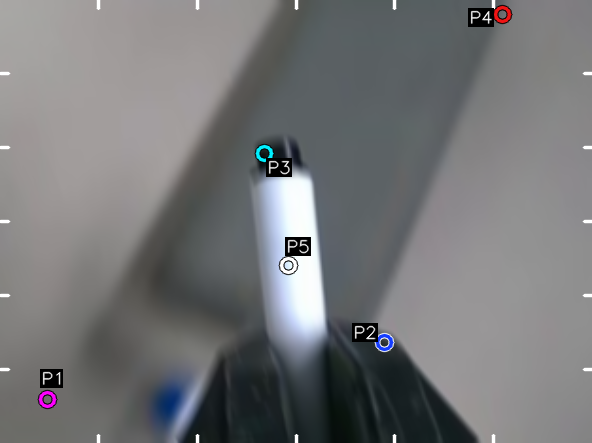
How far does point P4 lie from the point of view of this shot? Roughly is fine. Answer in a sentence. Point P4 sits 22 centimeters from the camera.
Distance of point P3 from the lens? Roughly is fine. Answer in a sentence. The z-distance from the camera to point P3 is 10 centimeters.
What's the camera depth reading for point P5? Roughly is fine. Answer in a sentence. The depth at point P5 is 9 centimeters.
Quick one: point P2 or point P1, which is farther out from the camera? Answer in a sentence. Out of point P1 and point P2, the one further from the camera is point P1.
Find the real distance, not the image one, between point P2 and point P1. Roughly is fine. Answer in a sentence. The 3D distance between point P2 and point P1 comes to 11 centimeters.
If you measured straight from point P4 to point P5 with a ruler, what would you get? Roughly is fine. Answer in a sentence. Going straight from point P4 to point P5 covers 15 centimeters.
